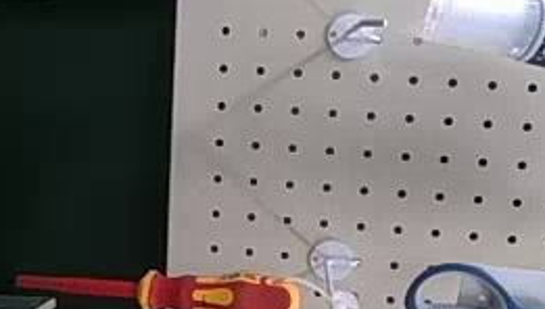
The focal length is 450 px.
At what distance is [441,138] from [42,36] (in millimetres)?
345

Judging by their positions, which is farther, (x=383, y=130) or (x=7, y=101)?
(x=7, y=101)

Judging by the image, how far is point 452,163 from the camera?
34.5 centimetres

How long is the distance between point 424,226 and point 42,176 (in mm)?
325

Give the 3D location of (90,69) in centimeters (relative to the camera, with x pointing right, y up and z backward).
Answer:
(-15.6, 7.3, -38.8)

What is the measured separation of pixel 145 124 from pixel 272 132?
11.1 cm

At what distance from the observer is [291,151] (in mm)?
356

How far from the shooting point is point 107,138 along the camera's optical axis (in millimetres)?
386

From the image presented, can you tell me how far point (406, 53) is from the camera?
339mm

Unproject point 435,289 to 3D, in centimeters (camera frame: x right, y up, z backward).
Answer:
(12.8, -10.6, -35.8)

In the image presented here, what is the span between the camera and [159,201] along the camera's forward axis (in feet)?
1.273

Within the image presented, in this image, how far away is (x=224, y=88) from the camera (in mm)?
353

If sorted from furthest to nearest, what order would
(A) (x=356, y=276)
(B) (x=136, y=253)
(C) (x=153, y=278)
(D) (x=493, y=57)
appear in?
1. (B) (x=136, y=253)
2. (A) (x=356, y=276)
3. (D) (x=493, y=57)
4. (C) (x=153, y=278)

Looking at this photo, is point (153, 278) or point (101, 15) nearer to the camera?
point (153, 278)

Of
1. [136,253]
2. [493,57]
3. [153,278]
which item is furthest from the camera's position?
[136,253]

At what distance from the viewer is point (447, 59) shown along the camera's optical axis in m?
0.337

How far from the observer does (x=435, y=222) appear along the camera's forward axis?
352 mm

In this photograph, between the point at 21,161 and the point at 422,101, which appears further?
the point at 21,161

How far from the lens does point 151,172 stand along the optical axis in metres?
0.387

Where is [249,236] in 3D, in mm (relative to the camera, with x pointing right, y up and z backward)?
(-18, -67, -366)

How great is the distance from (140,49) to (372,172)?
0.712ft

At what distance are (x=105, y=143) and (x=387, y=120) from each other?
235mm

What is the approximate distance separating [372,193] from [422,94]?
84mm
